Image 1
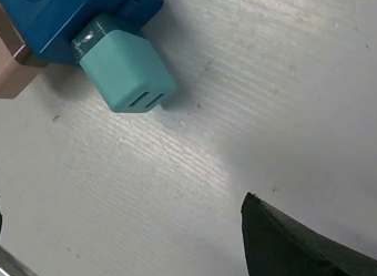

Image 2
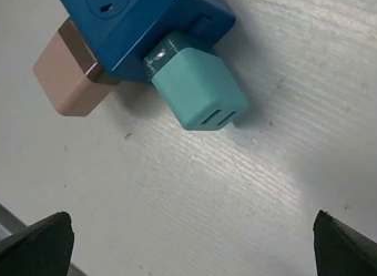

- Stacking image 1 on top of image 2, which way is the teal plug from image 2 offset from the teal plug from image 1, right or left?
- Right
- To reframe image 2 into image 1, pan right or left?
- Right
